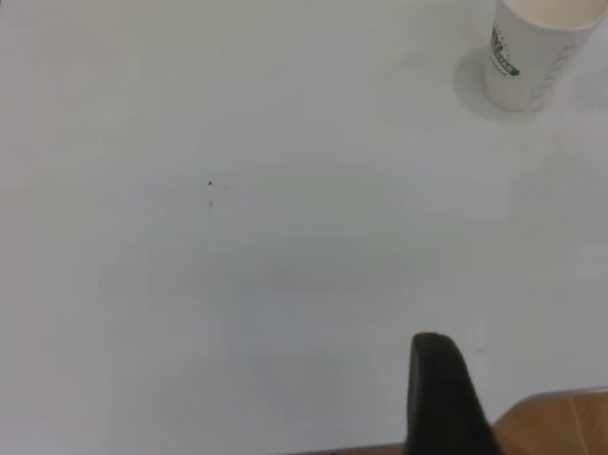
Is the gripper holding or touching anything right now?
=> Nothing that can be seen
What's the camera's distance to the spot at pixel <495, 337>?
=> around 47.5 cm
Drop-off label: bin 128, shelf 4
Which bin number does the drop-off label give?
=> Bin 128
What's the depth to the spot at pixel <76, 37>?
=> around 63.2 cm
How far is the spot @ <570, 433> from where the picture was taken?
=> around 120.3 cm
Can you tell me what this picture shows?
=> A mostly bare, pale grey-white surface with a white paper cup near the top right, a dark gripper finger at the bottom, and a brown area in the bottom right corner.
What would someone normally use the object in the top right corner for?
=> Holding drinks
